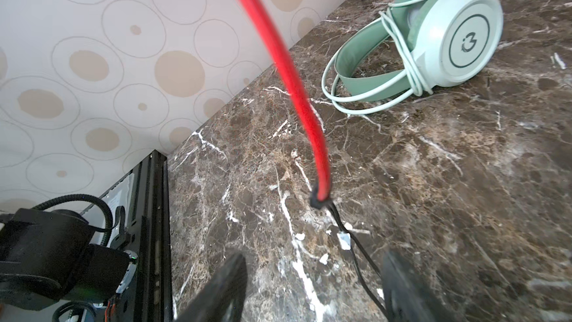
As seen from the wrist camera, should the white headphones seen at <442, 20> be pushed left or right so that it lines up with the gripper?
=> left
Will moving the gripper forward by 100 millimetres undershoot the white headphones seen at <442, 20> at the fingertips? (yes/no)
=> yes
